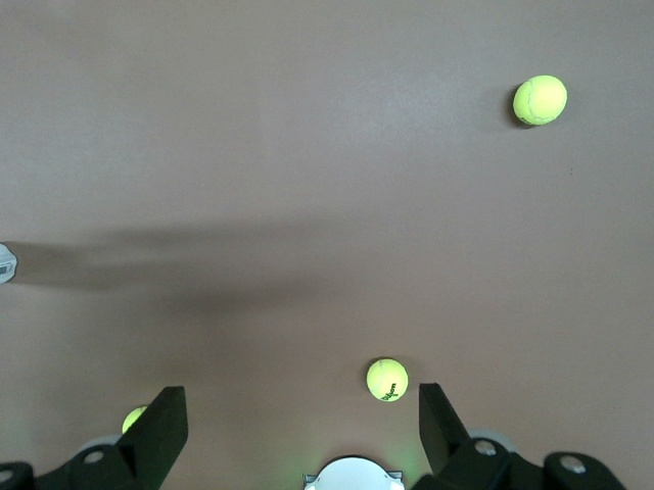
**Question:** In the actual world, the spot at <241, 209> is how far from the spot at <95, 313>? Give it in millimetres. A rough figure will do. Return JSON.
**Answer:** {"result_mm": 332}

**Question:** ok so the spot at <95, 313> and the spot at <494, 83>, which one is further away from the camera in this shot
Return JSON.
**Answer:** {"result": "spot at <95, 313>"}

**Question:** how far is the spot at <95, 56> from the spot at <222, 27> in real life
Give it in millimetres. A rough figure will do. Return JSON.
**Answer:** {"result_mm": 201}

